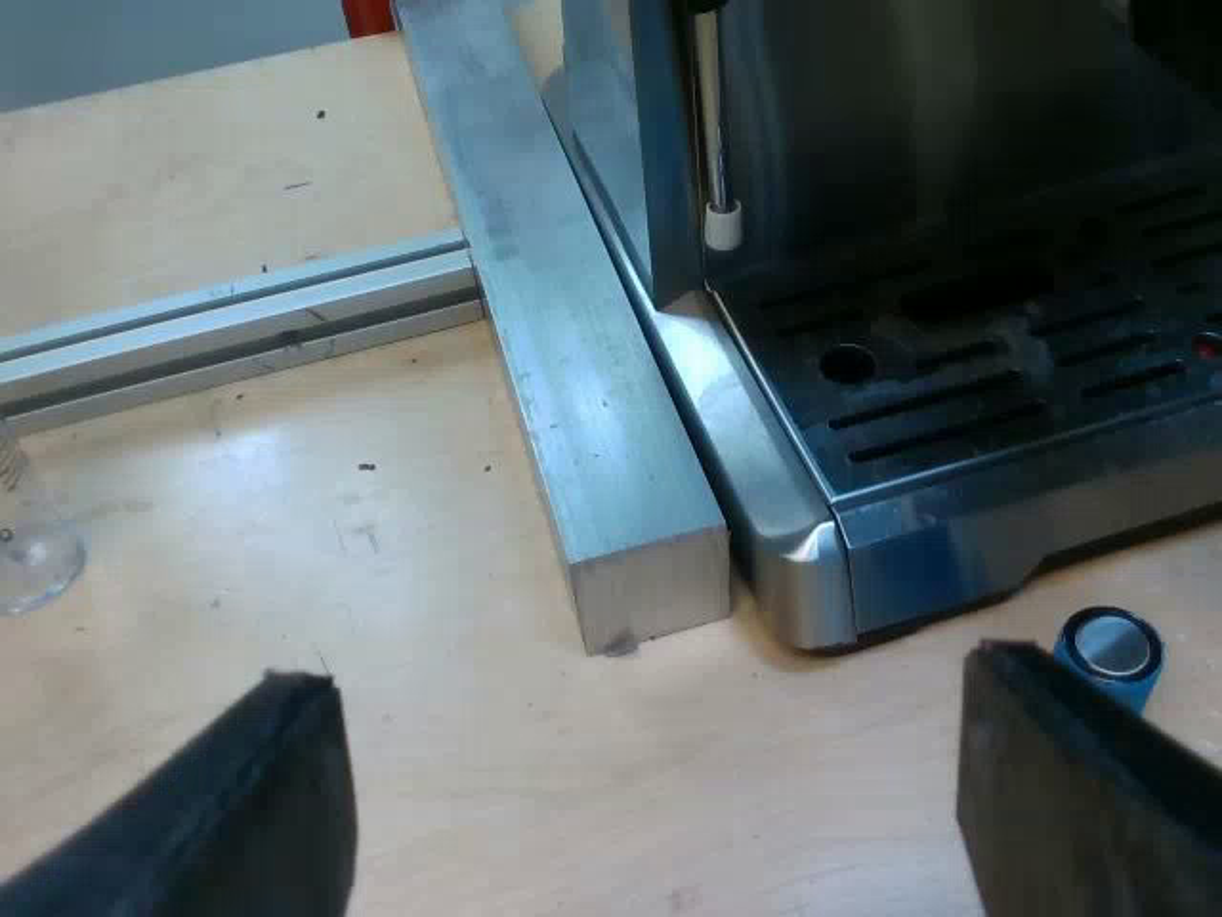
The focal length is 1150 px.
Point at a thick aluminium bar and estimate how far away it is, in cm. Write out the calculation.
Location: (554, 363)
Edge pixels: (494, 332), (624, 293)
Size in pixels = sqrt((624 - 494)**2 + (332 - 293)**2) = 136 px
Physical size ~ 5.0 cm
Depth = focal length * physical size / size in pixels = 1150 * 5.0 / 136 = 42.3 cm
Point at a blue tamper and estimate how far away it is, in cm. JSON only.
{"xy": [1110, 654], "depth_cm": 29.1}
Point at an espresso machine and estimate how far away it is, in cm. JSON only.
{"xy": [917, 383], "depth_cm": 37.7}
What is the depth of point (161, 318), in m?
0.484
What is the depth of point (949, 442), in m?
0.360
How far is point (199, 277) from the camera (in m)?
0.541
